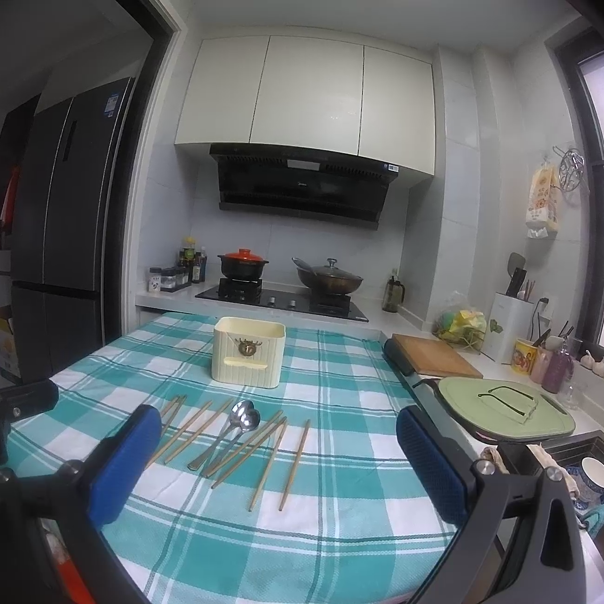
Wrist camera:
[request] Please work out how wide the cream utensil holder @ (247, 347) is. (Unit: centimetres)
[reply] 15.3 cm.
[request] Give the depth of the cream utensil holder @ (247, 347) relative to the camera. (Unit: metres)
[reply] 0.601 m.
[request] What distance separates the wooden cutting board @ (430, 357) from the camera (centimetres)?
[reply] 71.9 cm.
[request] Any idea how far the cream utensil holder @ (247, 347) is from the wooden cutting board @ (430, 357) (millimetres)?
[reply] 510 mm.
